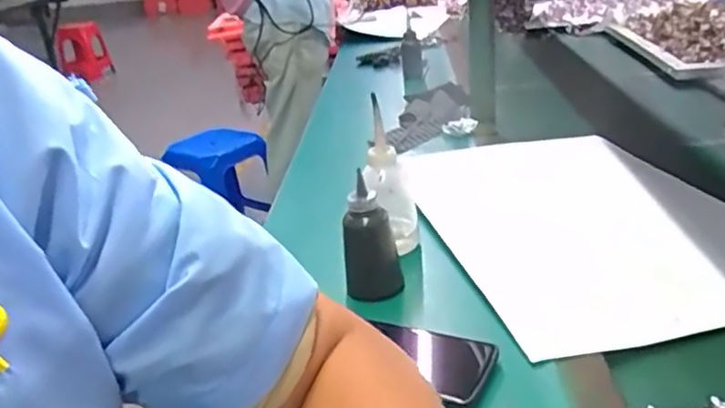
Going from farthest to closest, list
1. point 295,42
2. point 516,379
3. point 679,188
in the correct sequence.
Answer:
point 295,42 > point 679,188 > point 516,379

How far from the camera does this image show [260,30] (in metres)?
1.71

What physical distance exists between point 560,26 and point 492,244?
43.86 inches

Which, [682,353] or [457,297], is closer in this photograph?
[682,353]

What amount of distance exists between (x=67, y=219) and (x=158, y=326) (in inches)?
2.45

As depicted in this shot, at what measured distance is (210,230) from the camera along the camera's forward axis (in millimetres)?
305

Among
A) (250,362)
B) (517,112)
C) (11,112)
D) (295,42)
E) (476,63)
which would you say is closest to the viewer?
(11,112)

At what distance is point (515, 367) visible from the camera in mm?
530

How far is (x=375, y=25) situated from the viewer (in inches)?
89.42

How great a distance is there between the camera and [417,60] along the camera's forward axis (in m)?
1.54

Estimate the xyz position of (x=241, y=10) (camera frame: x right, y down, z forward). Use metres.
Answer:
(-0.326, -0.524, 1.719)

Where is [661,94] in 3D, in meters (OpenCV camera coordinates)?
(0.640, -0.235, 1.360)

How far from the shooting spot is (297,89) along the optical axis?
1.74 meters

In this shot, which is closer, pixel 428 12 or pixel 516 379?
pixel 516 379

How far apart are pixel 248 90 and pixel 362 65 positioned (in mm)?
868

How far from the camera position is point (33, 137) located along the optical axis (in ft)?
0.82

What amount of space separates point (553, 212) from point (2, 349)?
2.715 ft

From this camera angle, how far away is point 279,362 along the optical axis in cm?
31.5

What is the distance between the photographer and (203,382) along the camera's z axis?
0.30 meters

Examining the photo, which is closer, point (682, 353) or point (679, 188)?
point (682, 353)

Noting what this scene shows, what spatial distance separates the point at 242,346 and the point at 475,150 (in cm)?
76.9

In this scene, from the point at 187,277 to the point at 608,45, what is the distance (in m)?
1.56

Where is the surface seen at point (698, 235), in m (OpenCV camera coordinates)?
(0.431, 0.040, 0.816)
